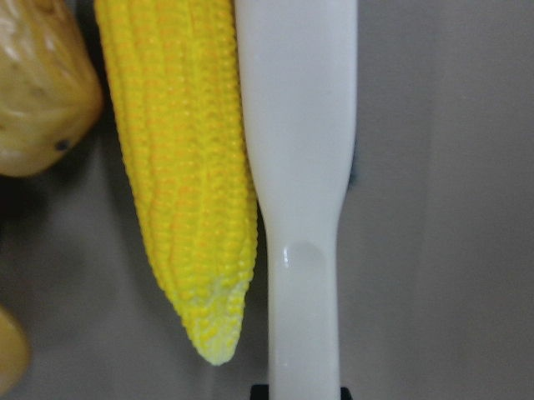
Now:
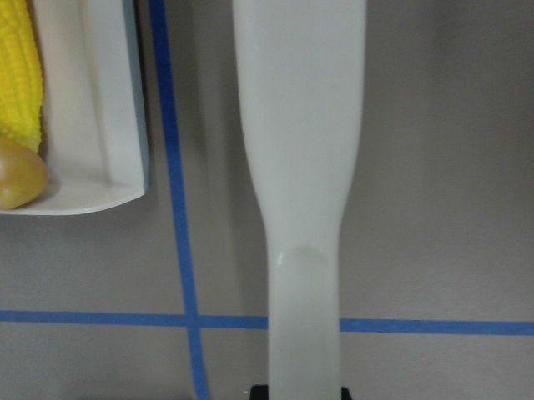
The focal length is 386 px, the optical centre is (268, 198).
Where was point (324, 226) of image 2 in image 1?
moved
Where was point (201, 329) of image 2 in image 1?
out of view
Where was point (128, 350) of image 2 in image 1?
out of view
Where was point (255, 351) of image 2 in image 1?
out of view
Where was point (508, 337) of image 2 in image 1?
out of view
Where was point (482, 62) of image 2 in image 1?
[385, 318]
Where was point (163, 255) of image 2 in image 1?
out of view
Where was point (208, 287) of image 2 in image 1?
out of view
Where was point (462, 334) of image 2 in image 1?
out of view
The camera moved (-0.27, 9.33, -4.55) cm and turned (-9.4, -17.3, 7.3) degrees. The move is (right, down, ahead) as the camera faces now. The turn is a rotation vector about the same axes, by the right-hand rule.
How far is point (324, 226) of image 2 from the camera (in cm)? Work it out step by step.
Same point in image 1: it moved, so can't triangulate
Estimated depth ~ 12.1 cm
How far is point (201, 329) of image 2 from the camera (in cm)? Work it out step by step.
Same point in image 1: out of view, so can't triangulate
Estimated depth ~ 28.5 cm
